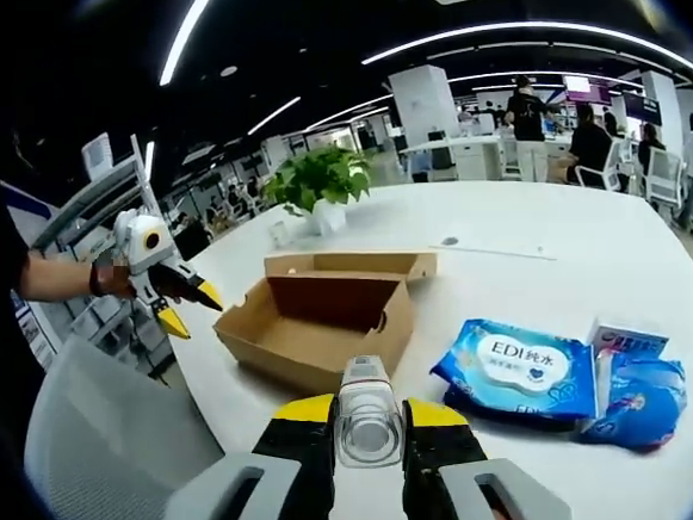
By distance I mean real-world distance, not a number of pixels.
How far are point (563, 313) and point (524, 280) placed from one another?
102mm

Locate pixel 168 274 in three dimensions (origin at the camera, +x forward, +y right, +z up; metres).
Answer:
(0.297, -0.256, -0.015)

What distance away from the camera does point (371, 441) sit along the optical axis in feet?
0.249

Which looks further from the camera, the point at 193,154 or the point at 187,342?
the point at 193,154

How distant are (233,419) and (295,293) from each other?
0.250 metres

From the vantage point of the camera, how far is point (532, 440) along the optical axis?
0.148 m

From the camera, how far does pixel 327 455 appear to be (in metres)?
0.057

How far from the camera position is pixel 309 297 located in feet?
1.453

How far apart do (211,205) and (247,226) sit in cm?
436.6

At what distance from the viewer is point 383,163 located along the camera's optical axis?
5.293 metres

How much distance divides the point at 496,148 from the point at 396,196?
8.364 feet

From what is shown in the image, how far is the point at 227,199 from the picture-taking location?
17.319ft

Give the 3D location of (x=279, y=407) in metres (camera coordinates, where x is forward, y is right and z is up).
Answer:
(0.299, -0.097, -0.201)

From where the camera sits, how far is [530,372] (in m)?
0.182

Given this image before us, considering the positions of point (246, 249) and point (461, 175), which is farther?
point (461, 175)

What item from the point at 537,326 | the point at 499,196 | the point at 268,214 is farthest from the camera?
the point at 268,214

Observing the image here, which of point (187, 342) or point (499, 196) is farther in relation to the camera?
point (499, 196)

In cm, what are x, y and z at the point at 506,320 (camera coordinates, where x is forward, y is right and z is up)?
(30.0, 22.7, -8.3)

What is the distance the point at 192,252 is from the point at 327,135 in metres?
4.555

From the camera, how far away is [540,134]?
5.852 ft

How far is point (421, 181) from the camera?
388.8 centimetres

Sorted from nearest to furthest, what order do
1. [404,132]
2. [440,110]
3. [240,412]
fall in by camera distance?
[240,412], [440,110], [404,132]

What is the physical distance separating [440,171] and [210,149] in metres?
4.895
